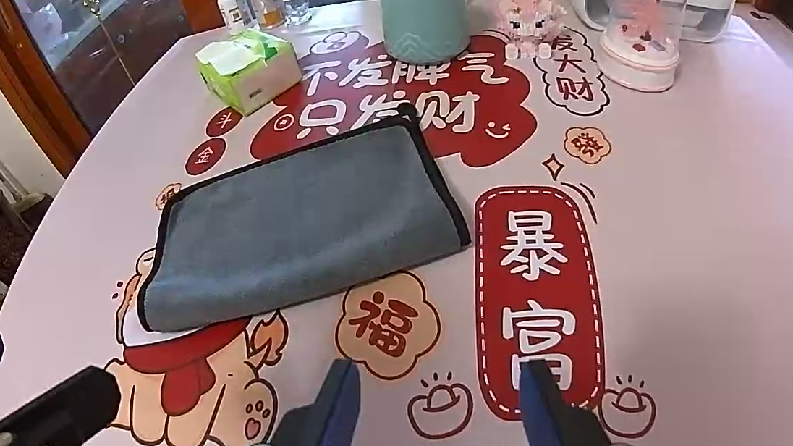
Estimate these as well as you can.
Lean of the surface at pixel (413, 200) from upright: 69 degrees
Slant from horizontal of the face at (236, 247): 0 degrees
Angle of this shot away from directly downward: 40 degrees
